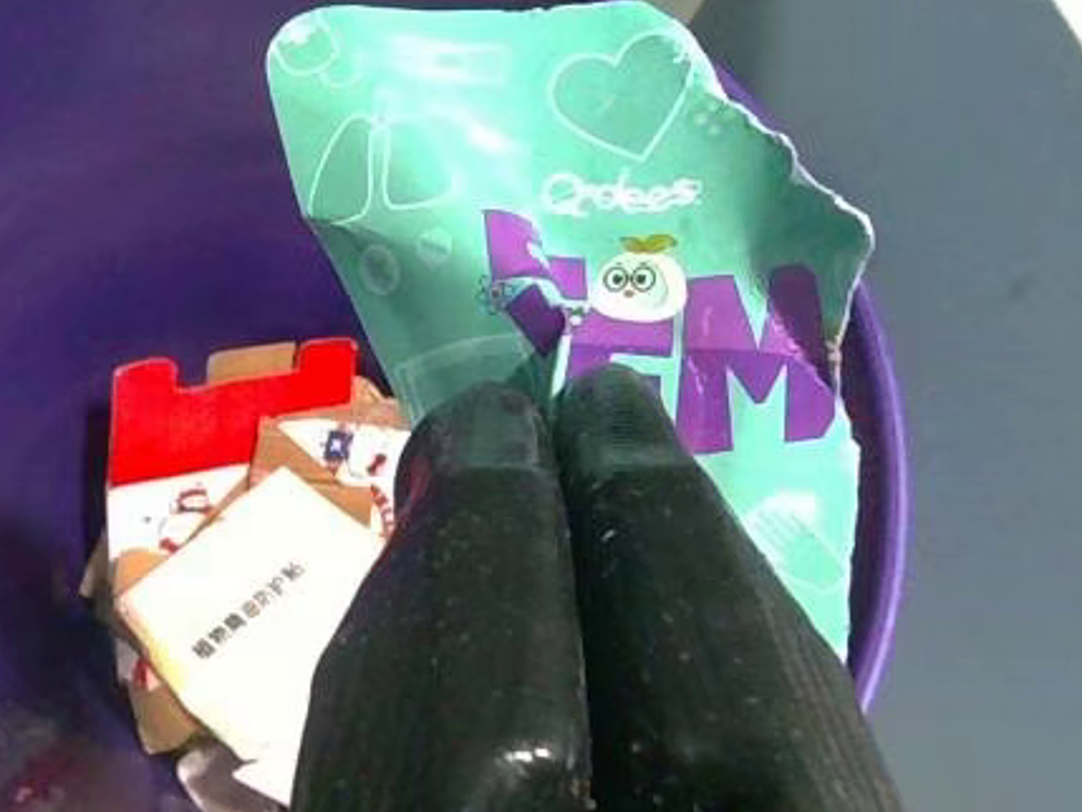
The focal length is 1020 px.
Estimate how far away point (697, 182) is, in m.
0.134
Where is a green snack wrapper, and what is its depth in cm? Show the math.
Pixel: (538, 192)
Opposite edges: (267, 67), (835, 380)
Size in pixels = √((835 - 267)² + (380 - 67)²) = 649 px
True size ≈ 8.2 cm
Depth = focal length × true size / size in pixels = 1020 × 8.2 / 649 = 12.9 cm
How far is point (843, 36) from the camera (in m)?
0.305
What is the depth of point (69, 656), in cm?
38.9
